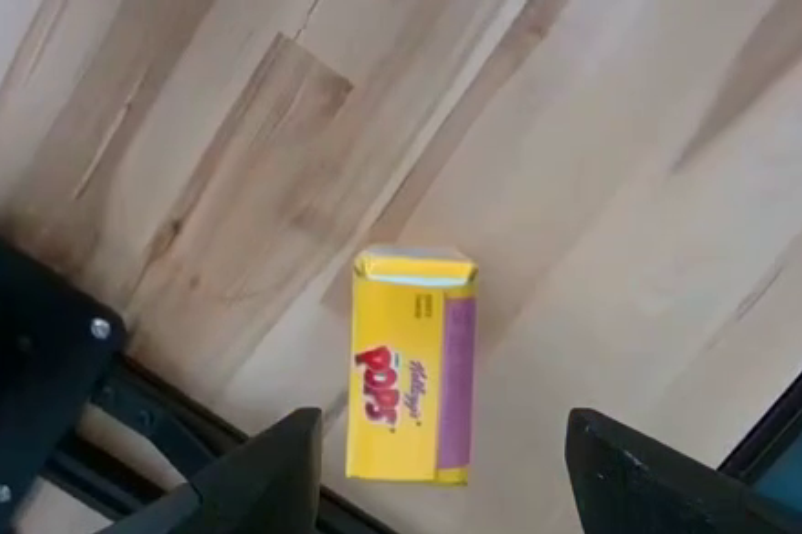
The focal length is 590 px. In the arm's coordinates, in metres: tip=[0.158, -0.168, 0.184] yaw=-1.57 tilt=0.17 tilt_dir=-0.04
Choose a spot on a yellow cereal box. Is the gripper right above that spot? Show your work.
Yellow cereal box: at (413, 346)
Where the gripper would land: (431, 354)
Gap right in the picture ~ -0.005 m
Gap up in the picture ~ 0.003 m
Picture right, in the arm's axes = (cos(yaw), sin(yaw)) = (cos(-1.57), sin(-1.57)) = (0.001, -1.000)
Picture up, in the arm's axes = (-sin(yaw), cos(yaw)) = (1.000, 0.001)
Move = gap right * picture right + gap up * picture up = -0.005 * (0.001, -1.000) + 0.003 * (1.000, 0.001) = (0.003, 0.005) m
New position = tip + move = (0.158, -0.168) + (0.003, 0.005) = (0.161, -0.163) m
Length of the move = sqrt(0.003**2 + 0.005**2) = 0.006 m
Lined up (within 0.02 m)? 0.006 < 0.02, so yes
